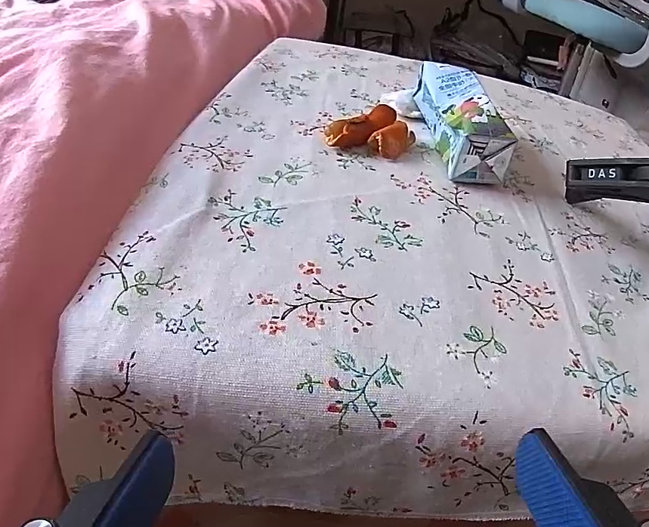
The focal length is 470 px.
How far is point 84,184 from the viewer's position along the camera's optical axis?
0.24 meters

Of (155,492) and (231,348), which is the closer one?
(155,492)

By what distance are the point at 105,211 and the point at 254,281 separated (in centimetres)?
10.0

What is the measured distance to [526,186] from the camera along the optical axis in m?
0.34

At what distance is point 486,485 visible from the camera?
0.626 feet

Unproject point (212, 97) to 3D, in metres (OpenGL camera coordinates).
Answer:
(-0.099, 0.148, -0.387)

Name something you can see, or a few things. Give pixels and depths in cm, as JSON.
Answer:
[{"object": "blue-grey milk carton", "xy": [462, 124], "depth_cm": 30.8}, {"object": "floral cloth", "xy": [345, 301], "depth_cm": 22.0}, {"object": "white tissue scrap", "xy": [406, 101], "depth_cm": 39.5}]

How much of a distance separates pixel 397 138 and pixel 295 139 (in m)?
0.07

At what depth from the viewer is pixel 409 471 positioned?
18.6 centimetres

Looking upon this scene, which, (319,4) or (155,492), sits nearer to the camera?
(155,492)

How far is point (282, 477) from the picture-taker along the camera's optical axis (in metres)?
0.20

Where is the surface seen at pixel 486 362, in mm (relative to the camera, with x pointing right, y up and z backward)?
(74, -44, -200)

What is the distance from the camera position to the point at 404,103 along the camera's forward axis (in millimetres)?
394

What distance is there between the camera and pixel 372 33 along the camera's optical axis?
1.44 metres

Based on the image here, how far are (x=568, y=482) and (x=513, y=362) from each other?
127 mm

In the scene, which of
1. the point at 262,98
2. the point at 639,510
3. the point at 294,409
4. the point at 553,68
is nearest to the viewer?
the point at 294,409

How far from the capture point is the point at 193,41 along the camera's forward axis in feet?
1.39

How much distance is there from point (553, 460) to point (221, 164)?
0.862 ft
